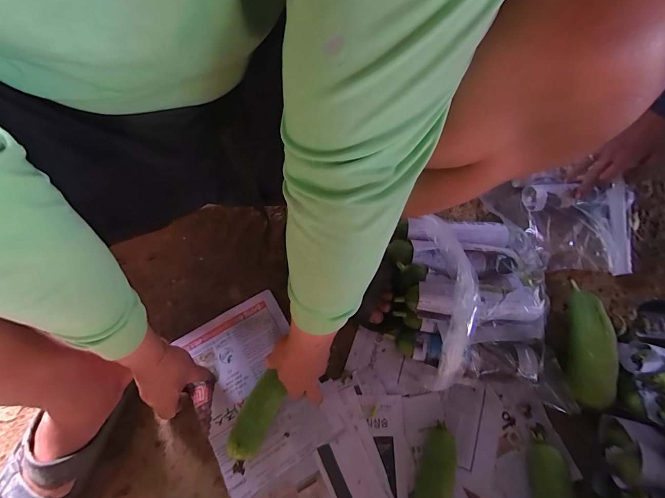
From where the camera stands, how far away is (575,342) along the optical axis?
55.3 centimetres

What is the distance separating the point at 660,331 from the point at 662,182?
39.5 cm

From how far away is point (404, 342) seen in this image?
1.816 feet

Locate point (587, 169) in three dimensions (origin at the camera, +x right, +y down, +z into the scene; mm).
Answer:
(536, -169, 662)

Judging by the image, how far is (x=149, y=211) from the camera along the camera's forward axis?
374 millimetres

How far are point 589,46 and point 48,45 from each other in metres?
0.277

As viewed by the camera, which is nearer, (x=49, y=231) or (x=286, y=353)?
(x=49, y=231)

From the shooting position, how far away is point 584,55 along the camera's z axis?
0.478 feet

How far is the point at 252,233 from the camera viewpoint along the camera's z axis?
2.082 ft

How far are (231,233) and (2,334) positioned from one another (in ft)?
1.211

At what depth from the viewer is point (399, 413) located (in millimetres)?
522

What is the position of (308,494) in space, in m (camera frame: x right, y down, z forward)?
(-0.038, 0.376, 0.481)

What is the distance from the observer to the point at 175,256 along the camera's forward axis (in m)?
0.611

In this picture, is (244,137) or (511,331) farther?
(511,331)

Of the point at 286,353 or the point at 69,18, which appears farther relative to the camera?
the point at 286,353

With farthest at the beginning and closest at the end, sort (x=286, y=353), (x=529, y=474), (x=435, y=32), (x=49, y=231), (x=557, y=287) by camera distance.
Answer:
(x=557, y=287) → (x=529, y=474) → (x=286, y=353) → (x=49, y=231) → (x=435, y=32)

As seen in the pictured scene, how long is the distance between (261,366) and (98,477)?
11.17 inches

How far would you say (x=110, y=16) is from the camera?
0.540ft

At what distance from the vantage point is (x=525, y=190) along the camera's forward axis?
2.182 ft

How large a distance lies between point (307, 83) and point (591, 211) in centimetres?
76.7

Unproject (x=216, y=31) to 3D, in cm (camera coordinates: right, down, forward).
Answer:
(-7.1, -13.2, 18.9)

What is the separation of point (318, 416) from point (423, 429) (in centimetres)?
17.5

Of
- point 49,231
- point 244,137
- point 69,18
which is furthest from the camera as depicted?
point 244,137
